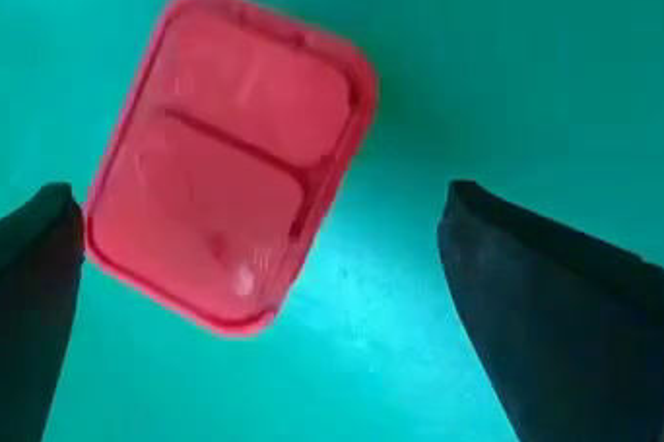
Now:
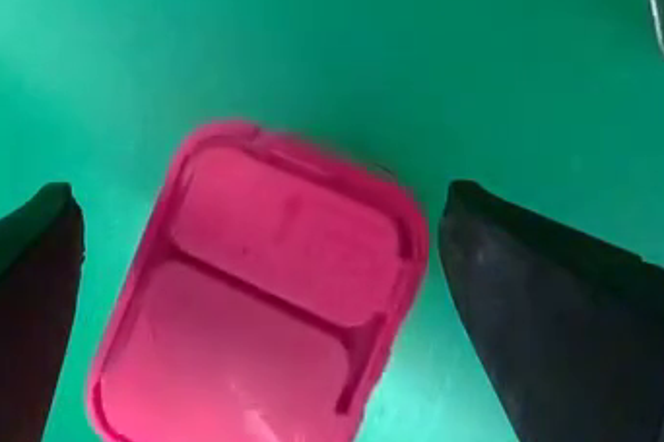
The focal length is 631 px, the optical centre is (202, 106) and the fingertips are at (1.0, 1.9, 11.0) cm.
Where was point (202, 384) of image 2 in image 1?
[178, 216]
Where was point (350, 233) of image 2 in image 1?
[305, 85]
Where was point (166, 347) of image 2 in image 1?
[148, 184]
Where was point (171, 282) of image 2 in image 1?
[155, 127]
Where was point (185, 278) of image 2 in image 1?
[166, 124]
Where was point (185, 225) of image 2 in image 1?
[167, 79]
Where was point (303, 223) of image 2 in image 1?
[266, 77]
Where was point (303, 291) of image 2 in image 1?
[264, 136]
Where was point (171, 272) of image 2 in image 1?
[155, 119]
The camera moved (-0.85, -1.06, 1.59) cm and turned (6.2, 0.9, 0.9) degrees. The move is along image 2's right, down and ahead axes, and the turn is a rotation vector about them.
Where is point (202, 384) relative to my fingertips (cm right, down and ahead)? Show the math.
Same point in image 1: (178, 216)
Lens distortion: small
Without the rotation = (178, 216) rotated by (-6.2, -0.9, -0.9) degrees = (170, 289)
Parallax in y = 289 - 384 = -95 px
Pixels from centre = 289 - 106 = 183 px
Depth = (focal length * move down - pixels from centre * move ahead) / parallax = (631 * (-1.06) - 183 * 1.59) / (-95) = (-668.86 - 290.97) / (-95) = -959.83 / (-95) = 10.1 cm
Right of the camera = (x - centre x) * depth / focal length = (202 - 202) * 10.1 / 631 = 0.0 cm
Down from the camera = (y - centre y) * depth / focal length = (384 - 106) * 10.1 / 631 = 4.4 cm
From the fingertips = (right, down, depth) - fingertips = (0.0, 4.4, 10.1) - (1.0, 1.9, 11.0) = (-1.0, 2.5, -0.9) cm
Is that point where the fingertips would close? no
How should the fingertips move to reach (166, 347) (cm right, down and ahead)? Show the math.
Same point in image 1: (148, 184)
Lens distortion: small
Without the rotation = (148, 184) rotated by (-6.2, -0.9, -0.9) degrees = (139, 256)
Parallax in y = 256 - 347 = -91 px
Pixels from centre = 256 - 106 = 150 px
Depth = (focal length * move down - pixels from centre * move ahead) / parallax = (631 * (-1.06) - 150 * 1.59) / (-91) = (-668.86 - 238.5) / (-91) = -907.36 / (-91) = 10.0 cm
Right of the camera = (x - centre x) * depth / focal length = (166 - 202) * 10.0 / 631 = -0.6 cm
Down from the camera = (y - centre y) * depth / focal length = (347 - 106) * 10.0 / 631 = 3.8 cm
From the fingertips = (right, down, depth) - fingertips = (-0.6, 3.8, 10.0) - (1.0, 1.9, 11.0) = (-1.6, 1.9, -1.0) cm
Is that point where the fingertips would close? maybe
